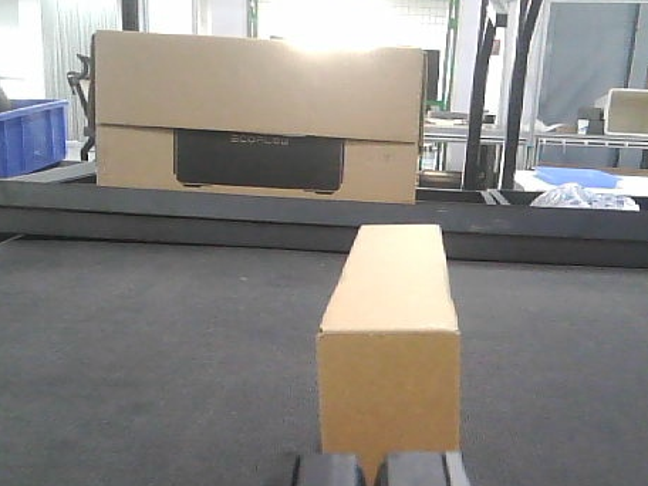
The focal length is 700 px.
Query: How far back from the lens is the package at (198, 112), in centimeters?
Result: 100.7 centimeters
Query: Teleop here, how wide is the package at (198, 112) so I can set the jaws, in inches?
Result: 8.5 inches
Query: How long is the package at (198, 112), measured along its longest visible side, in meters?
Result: 0.470 meters
